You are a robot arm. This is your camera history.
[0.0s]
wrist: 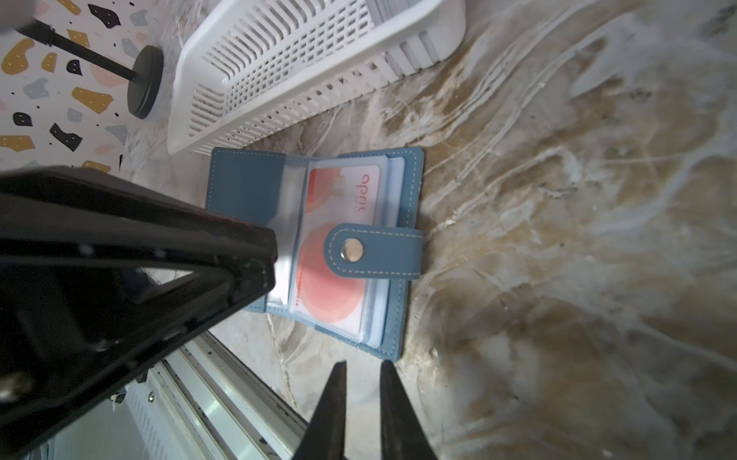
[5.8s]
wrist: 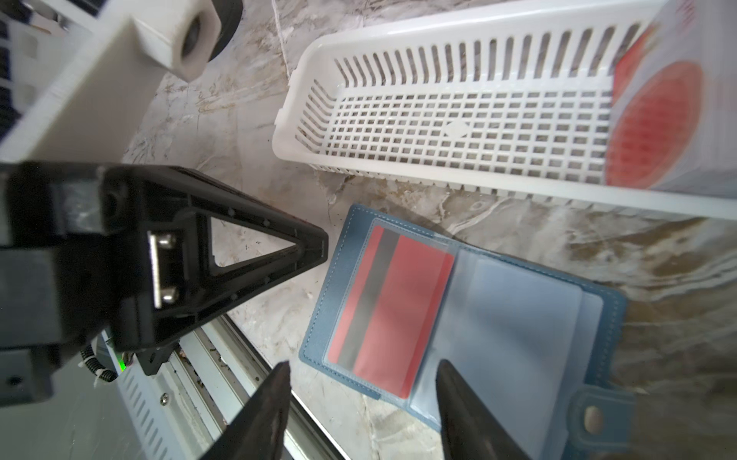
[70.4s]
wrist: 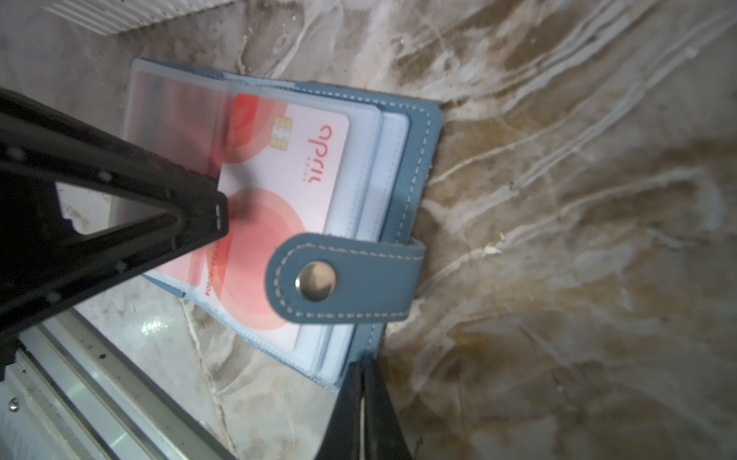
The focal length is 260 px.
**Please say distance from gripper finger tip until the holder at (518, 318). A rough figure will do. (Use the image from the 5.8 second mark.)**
approx 97 mm

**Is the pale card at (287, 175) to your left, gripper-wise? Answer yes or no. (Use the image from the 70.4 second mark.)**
Yes.

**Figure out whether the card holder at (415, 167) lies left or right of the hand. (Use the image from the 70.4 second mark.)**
Should be right.

